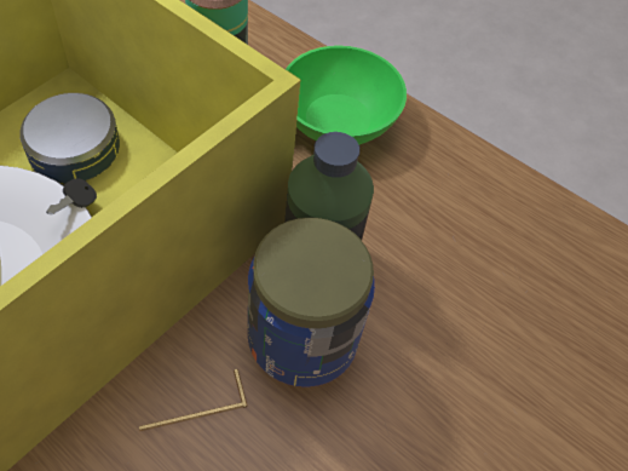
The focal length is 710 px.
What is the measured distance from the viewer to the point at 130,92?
63.1 centimetres

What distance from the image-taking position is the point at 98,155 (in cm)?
59.7

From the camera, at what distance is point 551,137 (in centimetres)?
160.3

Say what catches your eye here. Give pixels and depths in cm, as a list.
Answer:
- hex key (206, 412): 51.0 cm
- jar (309, 300): 44.9 cm
- bowl (347, 92): 69.5 cm
- can (70, 137): 59.7 cm

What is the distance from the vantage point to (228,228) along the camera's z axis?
1.708 feet

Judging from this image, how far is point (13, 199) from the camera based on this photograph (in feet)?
1.918

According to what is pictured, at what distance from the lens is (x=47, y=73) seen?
67.4 cm

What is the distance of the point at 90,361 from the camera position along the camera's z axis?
47.5 centimetres

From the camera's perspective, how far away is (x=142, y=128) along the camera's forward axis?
2.147ft

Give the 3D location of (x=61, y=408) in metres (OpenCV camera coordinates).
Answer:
(-0.178, 0.122, 0.483)
